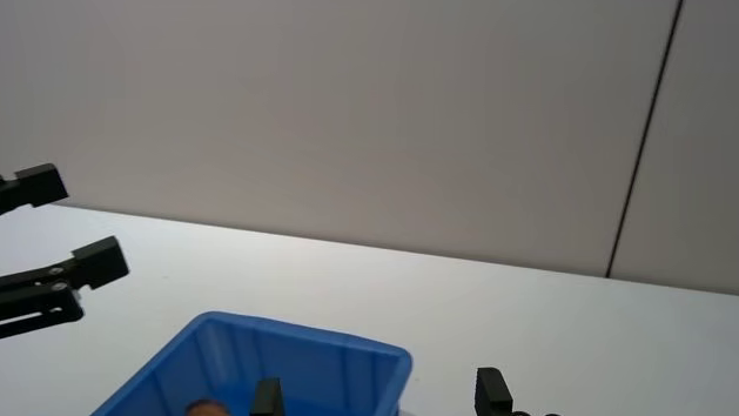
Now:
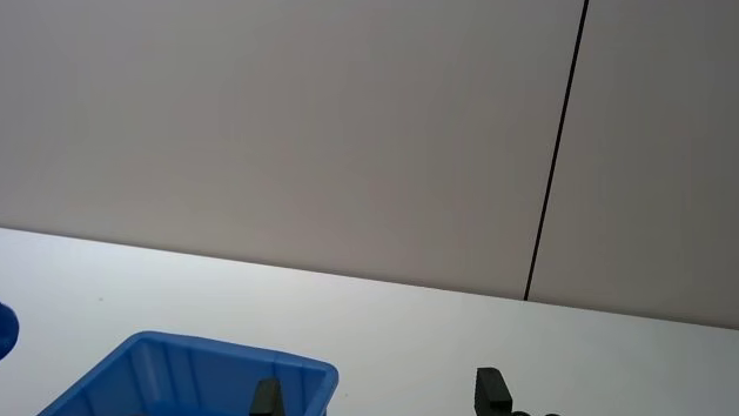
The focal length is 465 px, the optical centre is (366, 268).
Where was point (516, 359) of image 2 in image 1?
[603, 343]
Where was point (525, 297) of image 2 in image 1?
[607, 274]
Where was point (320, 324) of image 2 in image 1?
[386, 304]
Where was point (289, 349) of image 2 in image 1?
[355, 330]
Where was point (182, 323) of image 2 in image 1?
[246, 302]
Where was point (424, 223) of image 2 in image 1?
[497, 195]
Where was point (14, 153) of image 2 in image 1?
[83, 135]
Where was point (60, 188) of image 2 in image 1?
[126, 168]
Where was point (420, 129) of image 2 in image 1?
[494, 91]
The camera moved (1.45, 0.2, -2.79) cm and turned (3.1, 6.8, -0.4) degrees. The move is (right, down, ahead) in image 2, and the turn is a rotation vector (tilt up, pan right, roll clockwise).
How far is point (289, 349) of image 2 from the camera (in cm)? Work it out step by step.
Same point in image 1: (355, 330)
Lens distortion: small
Without the rotation = (355, 330) rotated by (-3.1, -6.8, 0.4) degrees = (298, 356)
Parallax in x = 298 - 289 = 9 px, too small to triangulate
Estimated depth ≈ 48.0 cm
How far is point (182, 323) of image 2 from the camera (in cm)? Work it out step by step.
Same point in image 1: (246, 302)
Lens distortion: small
Without the rotation = (246, 302) rotated by (-3.1, -6.8, 0.4) degrees = (184, 328)
Parallax in y = 328 - 323 = 5 px, too small to triangulate
Estimated depth ≈ 51.2 cm
